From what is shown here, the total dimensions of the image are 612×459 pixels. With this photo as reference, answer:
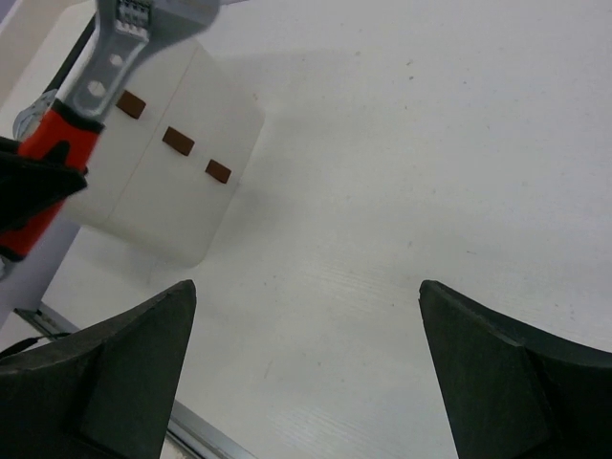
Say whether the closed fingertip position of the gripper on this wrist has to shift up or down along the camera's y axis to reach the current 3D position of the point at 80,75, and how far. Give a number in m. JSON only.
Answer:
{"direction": "up", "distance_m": 0.116}

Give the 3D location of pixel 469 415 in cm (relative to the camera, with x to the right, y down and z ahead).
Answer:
(4.5, 5.1, 10.4)

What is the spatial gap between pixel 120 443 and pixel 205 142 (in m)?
0.458

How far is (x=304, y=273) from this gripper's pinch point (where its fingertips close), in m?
0.306

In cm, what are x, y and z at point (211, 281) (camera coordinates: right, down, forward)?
(-13.6, 6.8, 51.9)

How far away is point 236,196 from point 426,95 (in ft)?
0.975

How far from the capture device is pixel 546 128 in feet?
1.278

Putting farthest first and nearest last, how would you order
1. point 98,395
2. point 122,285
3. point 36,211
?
point 122,285 > point 36,211 > point 98,395

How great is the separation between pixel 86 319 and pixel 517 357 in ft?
2.356

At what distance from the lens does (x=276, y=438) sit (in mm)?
391

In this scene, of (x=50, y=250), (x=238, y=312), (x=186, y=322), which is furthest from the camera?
(x=50, y=250)

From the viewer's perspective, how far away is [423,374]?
1.145ft

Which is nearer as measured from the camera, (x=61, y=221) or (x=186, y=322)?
(x=186, y=322)

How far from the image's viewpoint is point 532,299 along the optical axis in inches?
13.04

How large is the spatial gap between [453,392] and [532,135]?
0.369m

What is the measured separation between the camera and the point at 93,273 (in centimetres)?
65.6

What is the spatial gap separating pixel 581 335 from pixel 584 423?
30.6 cm

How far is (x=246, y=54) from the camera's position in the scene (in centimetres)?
69.6

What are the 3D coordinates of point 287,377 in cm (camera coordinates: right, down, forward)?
(-2.6, 16.0, 41.2)

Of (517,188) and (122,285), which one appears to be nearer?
(517,188)

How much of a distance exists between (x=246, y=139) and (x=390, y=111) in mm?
216

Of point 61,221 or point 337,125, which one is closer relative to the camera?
point 337,125

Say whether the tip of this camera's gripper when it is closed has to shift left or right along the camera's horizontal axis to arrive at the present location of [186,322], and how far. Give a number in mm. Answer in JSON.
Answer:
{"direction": "left", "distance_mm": 44}

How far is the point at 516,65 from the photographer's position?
1.426 feet

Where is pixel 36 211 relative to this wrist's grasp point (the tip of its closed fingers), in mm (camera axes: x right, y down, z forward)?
(-168, -36, 82)

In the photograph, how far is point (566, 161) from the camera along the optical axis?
367 millimetres

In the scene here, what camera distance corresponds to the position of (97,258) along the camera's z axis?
0.668m
